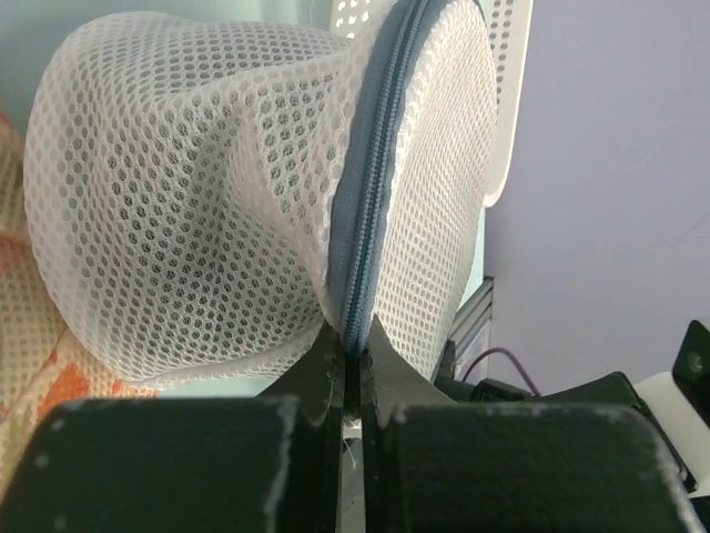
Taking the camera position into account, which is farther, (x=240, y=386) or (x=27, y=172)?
(x=240, y=386)

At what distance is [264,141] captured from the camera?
107mm

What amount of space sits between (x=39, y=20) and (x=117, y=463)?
0.195 m

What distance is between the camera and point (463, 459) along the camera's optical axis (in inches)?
1.25

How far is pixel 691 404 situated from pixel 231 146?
22.8 centimetres

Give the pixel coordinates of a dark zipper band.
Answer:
(366,189)

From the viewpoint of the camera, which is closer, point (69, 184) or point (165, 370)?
point (69, 184)

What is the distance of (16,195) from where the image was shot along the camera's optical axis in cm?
13.8

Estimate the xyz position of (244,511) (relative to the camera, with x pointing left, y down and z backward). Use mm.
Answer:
(8, 17, -30)

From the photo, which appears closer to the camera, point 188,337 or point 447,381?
point 188,337

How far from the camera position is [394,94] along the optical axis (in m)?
0.097

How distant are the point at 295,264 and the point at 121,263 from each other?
0.052m

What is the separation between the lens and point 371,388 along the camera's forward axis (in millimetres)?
83

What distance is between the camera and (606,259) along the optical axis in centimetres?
66.6

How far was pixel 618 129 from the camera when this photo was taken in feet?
1.972

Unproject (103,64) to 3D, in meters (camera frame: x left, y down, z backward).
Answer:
(0.070, -0.056, -0.117)

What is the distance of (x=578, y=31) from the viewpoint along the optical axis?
58.6 centimetres

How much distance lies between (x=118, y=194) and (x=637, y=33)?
67.4 centimetres
